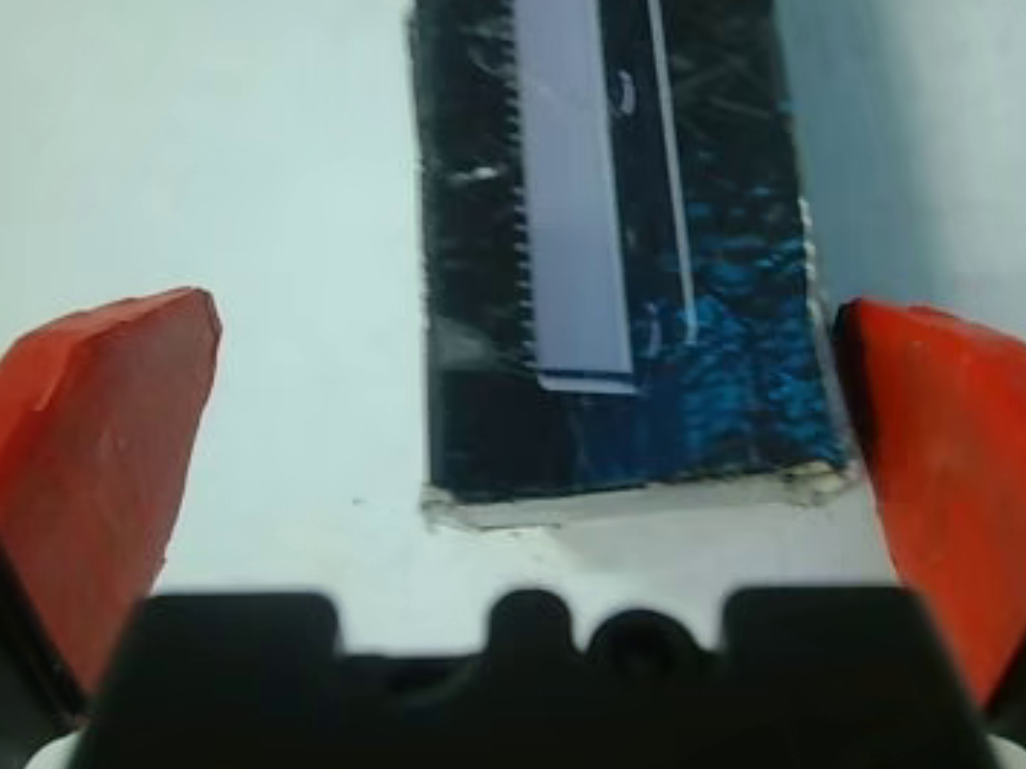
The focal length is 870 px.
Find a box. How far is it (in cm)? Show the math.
Position in the image: (619, 270)
Opposite edges: (423, 190), (790, 126)
Apparent size = √((790 - 423)² + (190 - 126)²) = 373 px
Physical size ≈ 5.8 cm
Depth = focal length × physical size / apparent size = 870 × 5.8 / 373 = 13.5 cm
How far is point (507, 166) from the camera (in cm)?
14.0
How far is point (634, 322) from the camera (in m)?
0.126
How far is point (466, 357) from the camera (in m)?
0.134
